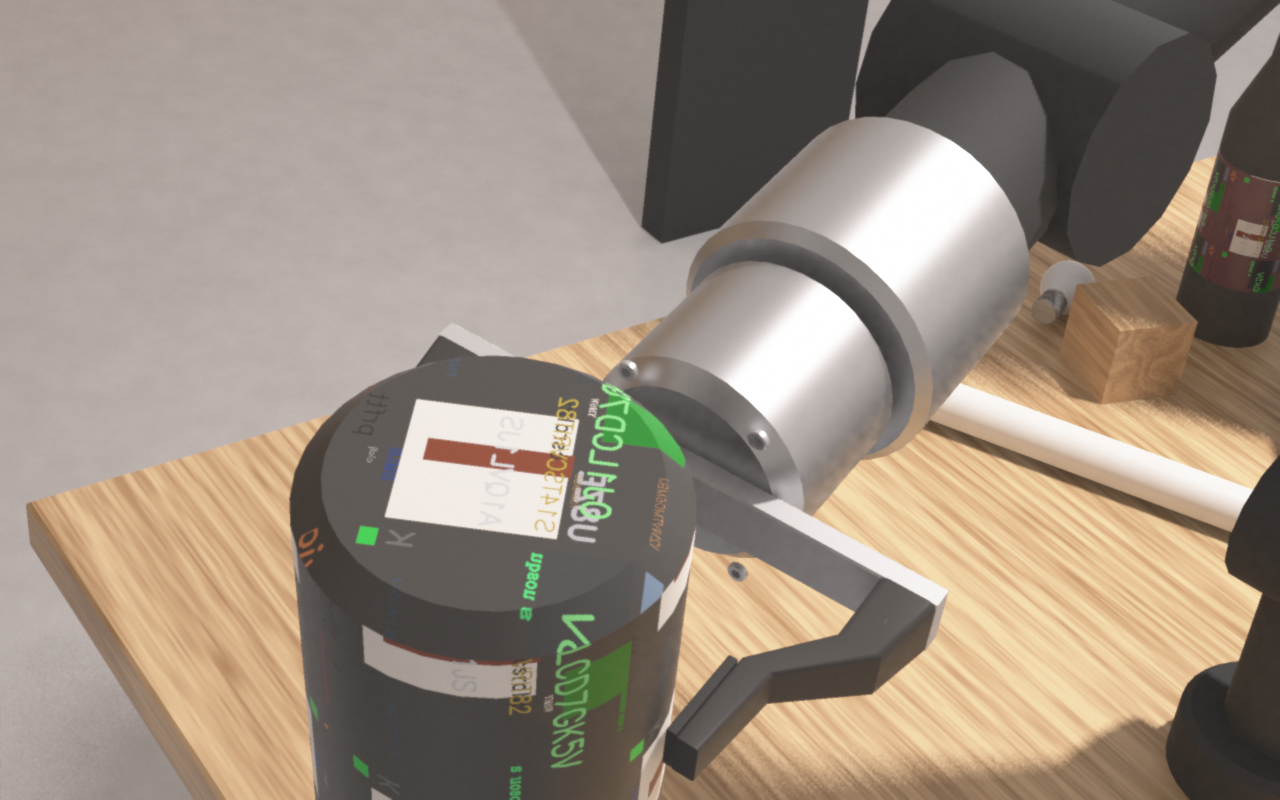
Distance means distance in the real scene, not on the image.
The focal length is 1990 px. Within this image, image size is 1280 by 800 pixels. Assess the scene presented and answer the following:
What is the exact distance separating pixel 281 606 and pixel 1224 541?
49.4 centimetres

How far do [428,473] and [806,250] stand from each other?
0.13 metres

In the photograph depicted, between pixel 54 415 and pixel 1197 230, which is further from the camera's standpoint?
pixel 54 415

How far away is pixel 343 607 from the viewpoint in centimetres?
34.6

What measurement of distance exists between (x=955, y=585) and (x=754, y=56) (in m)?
1.96

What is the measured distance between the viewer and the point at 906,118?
51.1 centimetres

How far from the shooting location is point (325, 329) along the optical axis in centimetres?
270.2

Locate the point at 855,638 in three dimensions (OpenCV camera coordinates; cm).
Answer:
(4.4, 4.9, 41.0)

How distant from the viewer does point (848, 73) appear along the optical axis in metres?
3.00

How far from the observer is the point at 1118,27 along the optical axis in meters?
0.52

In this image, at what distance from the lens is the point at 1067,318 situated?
4.038ft

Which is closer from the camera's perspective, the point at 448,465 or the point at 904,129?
the point at 448,465

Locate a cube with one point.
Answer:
[1127,339]

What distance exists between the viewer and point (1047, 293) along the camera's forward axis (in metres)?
1.21

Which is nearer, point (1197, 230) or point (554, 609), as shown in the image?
point (554, 609)

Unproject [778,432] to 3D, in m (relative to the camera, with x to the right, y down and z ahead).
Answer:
(0.030, 0.007, 0.431)

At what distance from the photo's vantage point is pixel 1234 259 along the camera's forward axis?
1188 mm

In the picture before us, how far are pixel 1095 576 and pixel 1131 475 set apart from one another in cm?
7.4
